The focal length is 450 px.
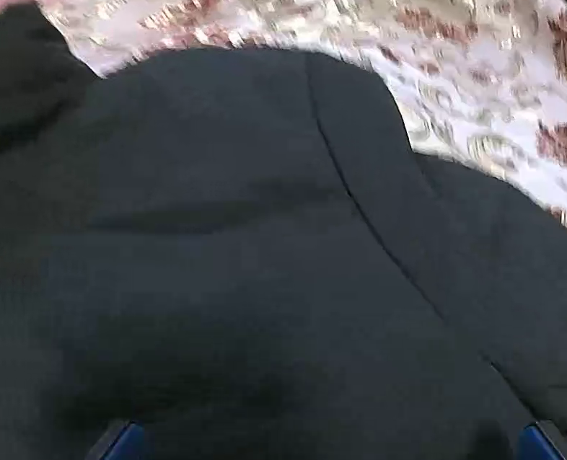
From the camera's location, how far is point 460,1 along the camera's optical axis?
77.6 centimetres

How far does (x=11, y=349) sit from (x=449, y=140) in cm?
35.1

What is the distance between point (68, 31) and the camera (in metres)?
0.600

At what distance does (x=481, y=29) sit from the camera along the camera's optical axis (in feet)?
2.450

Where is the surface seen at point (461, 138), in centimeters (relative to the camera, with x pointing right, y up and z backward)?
(15.9, 8.8, -38.1)

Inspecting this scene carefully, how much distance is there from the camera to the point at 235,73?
0.790ft

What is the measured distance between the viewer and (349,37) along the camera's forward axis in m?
0.613

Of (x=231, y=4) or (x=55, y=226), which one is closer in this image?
(x=55, y=226)

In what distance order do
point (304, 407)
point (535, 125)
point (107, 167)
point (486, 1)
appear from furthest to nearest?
point (486, 1) > point (535, 125) > point (107, 167) > point (304, 407)

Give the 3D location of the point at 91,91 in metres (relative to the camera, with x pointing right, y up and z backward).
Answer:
(-0.113, 0.084, -0.236)

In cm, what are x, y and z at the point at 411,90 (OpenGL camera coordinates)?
(12.5, 14.4, -42.4)

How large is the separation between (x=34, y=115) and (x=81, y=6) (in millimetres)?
597

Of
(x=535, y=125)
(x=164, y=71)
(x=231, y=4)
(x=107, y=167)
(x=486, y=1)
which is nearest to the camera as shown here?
(x=107, y=167)

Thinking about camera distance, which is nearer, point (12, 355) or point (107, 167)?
point (12, 355)

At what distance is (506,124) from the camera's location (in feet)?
1.554

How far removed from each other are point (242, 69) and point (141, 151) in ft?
0.258

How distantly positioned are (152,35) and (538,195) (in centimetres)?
54.7

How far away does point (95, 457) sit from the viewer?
0.281ft

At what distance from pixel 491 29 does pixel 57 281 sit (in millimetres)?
858

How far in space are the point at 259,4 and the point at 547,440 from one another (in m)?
0.731

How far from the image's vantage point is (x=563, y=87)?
0.605 metres

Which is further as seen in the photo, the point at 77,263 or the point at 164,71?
the point at 164,71

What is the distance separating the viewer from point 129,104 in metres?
0.226
